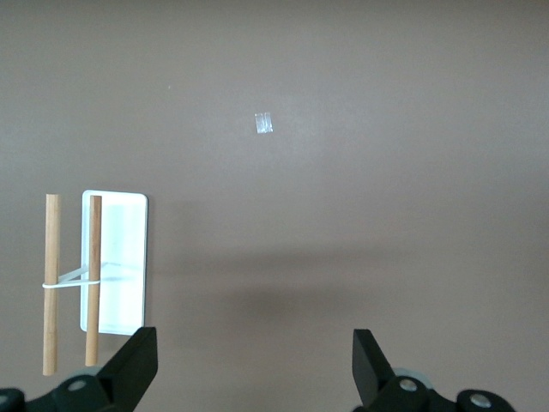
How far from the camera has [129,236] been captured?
545mm

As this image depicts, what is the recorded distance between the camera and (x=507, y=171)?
1.721 ft

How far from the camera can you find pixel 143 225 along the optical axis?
1.779ft

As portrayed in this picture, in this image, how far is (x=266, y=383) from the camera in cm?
56.2

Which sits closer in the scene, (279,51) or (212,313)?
(279,51)

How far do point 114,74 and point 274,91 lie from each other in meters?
0.26

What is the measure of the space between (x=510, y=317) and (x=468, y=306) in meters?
0.07

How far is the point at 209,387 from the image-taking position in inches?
22.26

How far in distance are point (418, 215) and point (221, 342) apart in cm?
38.7

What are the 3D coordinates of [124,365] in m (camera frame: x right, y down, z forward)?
(-0.055, 0.056, 0.119)

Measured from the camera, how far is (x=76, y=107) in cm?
53.7

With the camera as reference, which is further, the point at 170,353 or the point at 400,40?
the point at 170,353

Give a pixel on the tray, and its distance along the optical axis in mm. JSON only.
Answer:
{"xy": [124, 257], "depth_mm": 548}

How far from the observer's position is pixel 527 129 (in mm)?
519

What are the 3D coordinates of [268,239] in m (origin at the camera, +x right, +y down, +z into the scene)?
(-0.013, 0.049, 0.544)

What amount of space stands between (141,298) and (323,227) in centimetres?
32.4

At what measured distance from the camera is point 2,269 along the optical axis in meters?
0.56
